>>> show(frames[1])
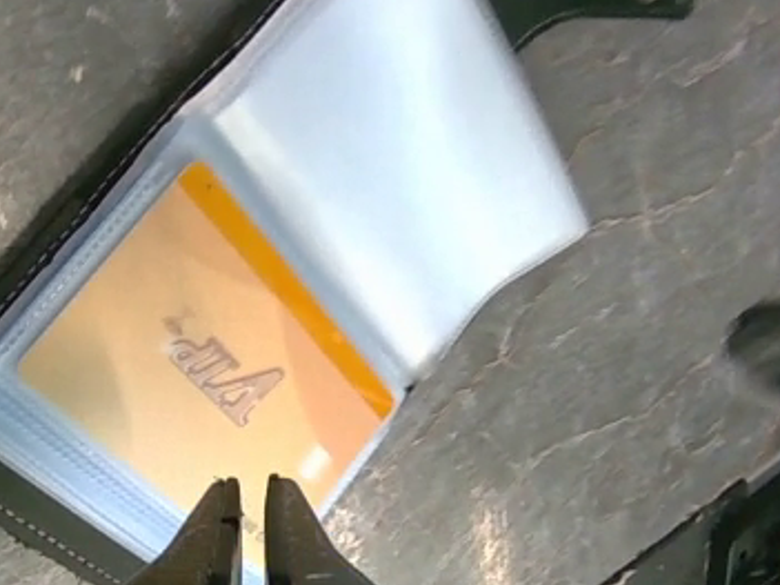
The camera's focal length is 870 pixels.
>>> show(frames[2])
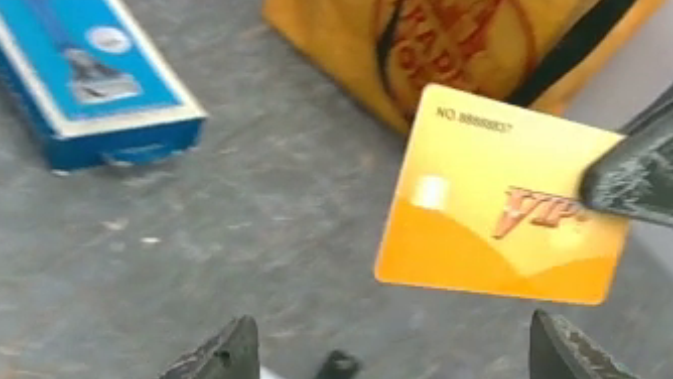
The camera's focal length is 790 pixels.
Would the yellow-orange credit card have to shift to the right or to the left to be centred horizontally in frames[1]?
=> right
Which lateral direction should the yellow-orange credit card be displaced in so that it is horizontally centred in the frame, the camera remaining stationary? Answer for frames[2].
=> left
